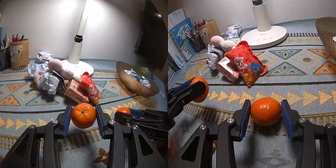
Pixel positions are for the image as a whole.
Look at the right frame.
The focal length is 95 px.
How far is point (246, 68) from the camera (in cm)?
17.0
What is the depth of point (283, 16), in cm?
31.7
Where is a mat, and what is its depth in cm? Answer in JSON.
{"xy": [295, 63], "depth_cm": 19.3}
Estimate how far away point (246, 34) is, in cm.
32.1
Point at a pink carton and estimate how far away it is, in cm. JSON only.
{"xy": [227, 69], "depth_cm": 18.1}
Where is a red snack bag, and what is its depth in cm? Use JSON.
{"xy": [247, 62], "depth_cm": 17.3}
